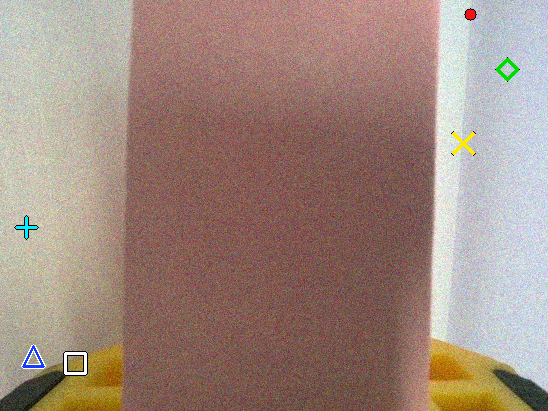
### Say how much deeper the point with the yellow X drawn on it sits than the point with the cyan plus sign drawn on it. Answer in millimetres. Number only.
318

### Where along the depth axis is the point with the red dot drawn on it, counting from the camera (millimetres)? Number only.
378

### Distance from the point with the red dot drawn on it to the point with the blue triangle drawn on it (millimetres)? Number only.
483

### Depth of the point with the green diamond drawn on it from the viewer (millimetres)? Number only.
387

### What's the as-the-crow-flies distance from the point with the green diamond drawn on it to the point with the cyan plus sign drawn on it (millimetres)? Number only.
480

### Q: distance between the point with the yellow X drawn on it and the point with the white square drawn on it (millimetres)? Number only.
451

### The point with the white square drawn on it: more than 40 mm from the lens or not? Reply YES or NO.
YES.

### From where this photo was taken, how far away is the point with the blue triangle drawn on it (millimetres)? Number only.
96

